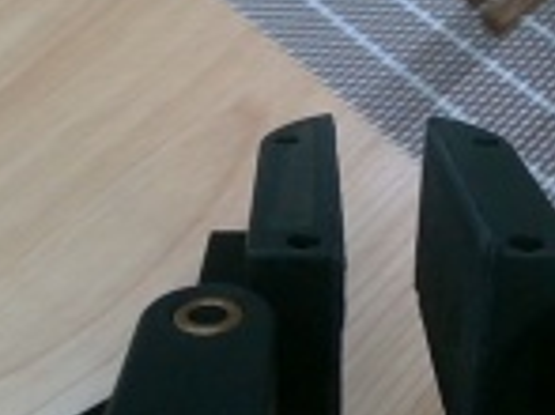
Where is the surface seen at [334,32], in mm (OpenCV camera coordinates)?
(12, -37, 172)

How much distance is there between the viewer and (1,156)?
0.178m

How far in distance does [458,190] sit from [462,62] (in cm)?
8.3

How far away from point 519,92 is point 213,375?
0.365 feet

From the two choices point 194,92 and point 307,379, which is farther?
point 194,92

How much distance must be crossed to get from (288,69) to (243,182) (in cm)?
2.7

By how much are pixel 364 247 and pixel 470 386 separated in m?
0.073

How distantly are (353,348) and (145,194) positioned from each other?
5.3 cm

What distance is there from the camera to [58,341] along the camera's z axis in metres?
0.157

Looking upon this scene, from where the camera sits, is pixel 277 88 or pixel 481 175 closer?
pixel 481 175

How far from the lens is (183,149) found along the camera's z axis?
0.168 metres

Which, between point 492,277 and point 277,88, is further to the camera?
point 277,88

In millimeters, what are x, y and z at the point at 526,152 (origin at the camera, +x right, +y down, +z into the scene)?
(47, -10, 152)

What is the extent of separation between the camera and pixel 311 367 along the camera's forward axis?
7.9 centimetres

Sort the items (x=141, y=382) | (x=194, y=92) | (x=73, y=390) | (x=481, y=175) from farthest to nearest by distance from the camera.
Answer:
(x=194, y=92)
(x=73, y=390)
(x=481, y=175)
(x=141, y=382)

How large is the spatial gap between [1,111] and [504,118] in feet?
0.355

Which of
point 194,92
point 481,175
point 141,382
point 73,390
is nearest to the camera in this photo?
point 141,382

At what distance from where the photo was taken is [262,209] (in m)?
0.084

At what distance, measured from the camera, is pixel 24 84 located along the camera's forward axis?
18.4 centimetres

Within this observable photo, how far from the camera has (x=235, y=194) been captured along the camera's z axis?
6.36 inches

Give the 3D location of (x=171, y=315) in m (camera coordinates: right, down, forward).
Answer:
(-0.009, 0.009, 0.073)

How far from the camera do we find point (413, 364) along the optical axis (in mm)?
141

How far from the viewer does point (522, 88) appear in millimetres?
157
